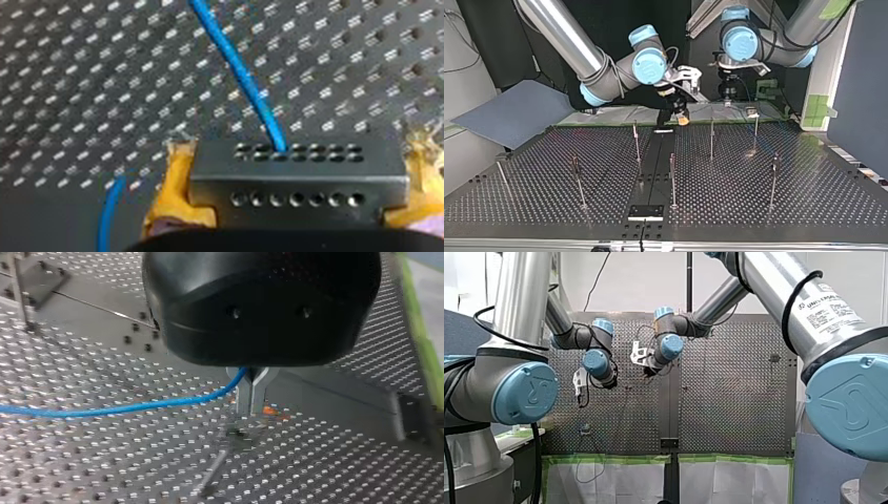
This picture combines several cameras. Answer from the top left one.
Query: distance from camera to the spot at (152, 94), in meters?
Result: 0.407 meters.
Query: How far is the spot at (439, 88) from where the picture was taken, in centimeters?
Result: 32.3 centimeters.
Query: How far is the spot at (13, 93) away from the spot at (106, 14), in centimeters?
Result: 9.8 centimeters.
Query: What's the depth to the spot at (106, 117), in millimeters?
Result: 423 millimeters.
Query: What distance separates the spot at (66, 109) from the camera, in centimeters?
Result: 43.8 centimeters.
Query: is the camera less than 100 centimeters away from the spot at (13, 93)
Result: Yes.
